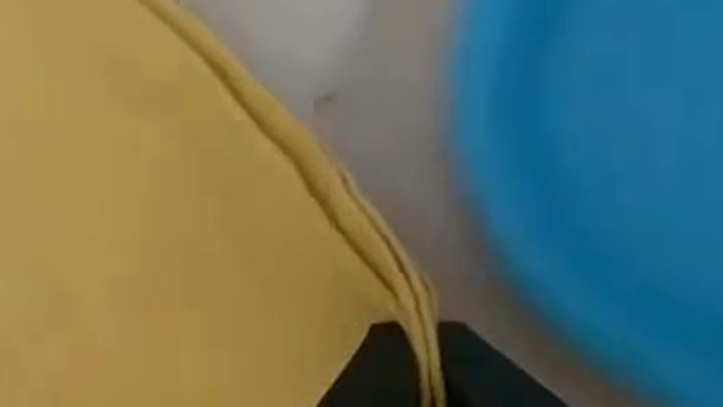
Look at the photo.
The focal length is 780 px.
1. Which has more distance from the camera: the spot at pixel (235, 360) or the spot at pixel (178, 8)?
The spot at pixel (178, 8).
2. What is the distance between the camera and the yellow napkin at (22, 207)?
Its depth is about 16.9 cm.
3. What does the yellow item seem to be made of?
It seems to be made of soft fabric.
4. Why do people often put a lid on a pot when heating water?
A lid keeps the heat in, so the water boils sooner.
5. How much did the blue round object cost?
Can't tell from the photo
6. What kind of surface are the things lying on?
A pale, greyish surface
